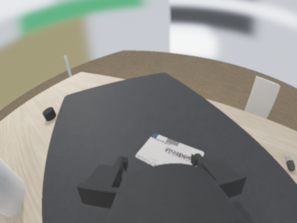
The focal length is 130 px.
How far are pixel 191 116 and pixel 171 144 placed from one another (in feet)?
0.261

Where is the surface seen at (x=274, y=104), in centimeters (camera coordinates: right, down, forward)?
(223.2, -11.8, 148.7)

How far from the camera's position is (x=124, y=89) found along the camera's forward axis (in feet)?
1.133

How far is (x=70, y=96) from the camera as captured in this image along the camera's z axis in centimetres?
34.0

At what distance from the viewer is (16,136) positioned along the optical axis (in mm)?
200

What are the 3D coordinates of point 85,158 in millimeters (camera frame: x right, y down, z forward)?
(-95, 71, 170)

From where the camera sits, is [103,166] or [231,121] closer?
[103,166]

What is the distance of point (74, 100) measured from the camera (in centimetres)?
32.0

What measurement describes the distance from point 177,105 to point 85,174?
0.712 feet

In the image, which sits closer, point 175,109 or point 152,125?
point 152,125

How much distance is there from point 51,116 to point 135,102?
0.691 ft

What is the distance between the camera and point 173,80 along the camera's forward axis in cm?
38.2

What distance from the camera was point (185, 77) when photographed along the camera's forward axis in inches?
91.48

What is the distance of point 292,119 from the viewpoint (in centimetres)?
113.9

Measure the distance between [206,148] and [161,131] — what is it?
7.8cm

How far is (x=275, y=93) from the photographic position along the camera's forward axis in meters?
0.879

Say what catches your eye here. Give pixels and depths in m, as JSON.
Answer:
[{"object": "cap", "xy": [49, 114], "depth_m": 0.242}, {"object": "card", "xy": [165, 151], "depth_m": 0.176}]

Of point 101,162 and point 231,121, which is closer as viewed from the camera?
point 101,162
